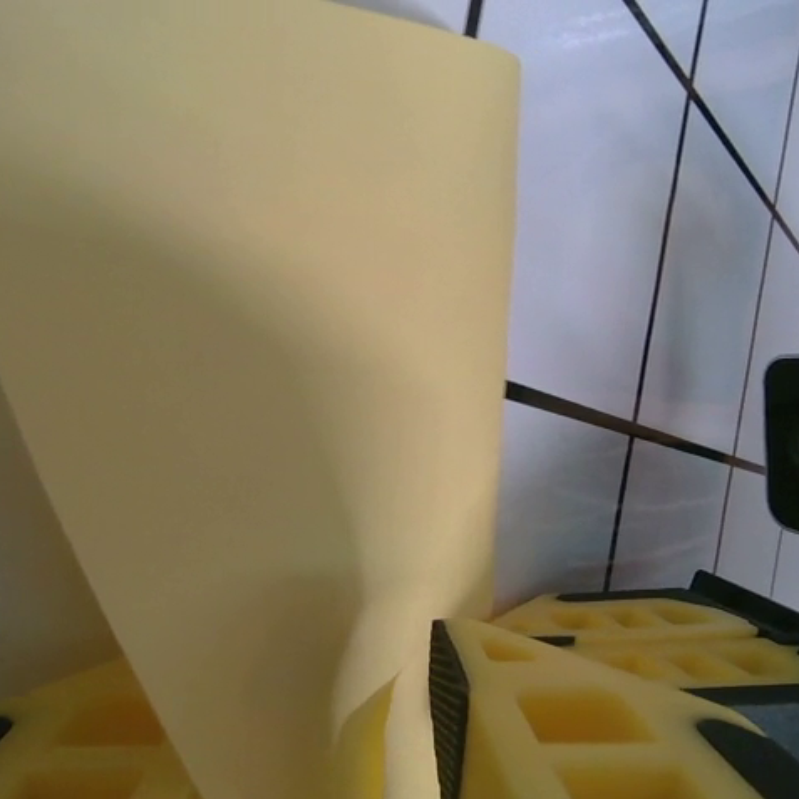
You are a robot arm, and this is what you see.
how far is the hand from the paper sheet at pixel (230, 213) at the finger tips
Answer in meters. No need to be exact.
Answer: about 0.06 m
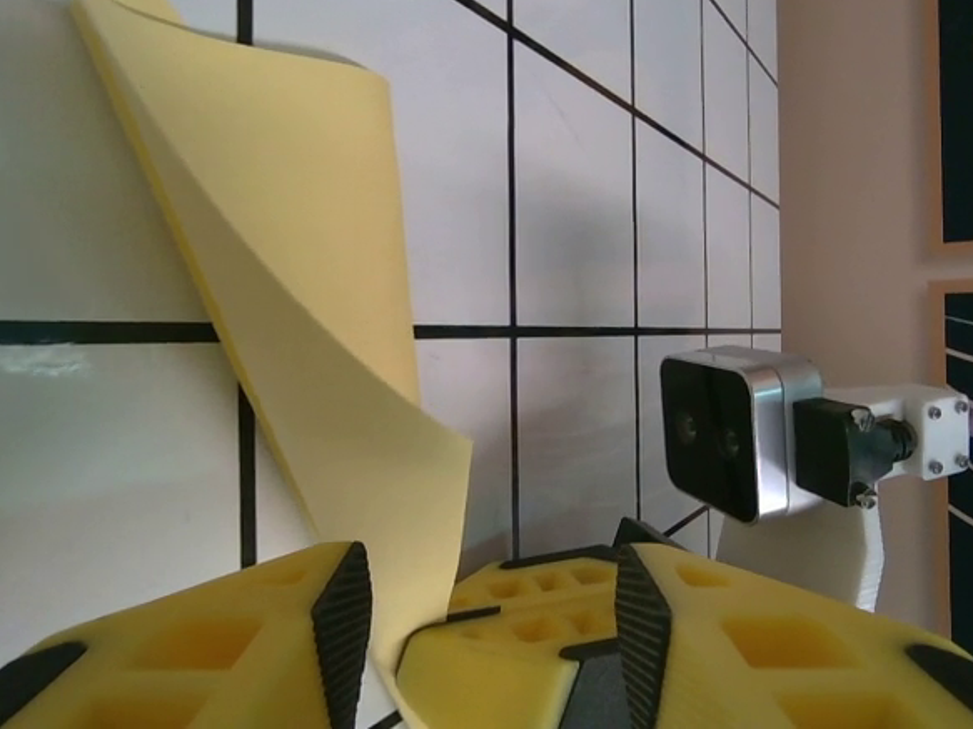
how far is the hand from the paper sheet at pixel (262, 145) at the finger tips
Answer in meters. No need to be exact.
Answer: about 0.10 m
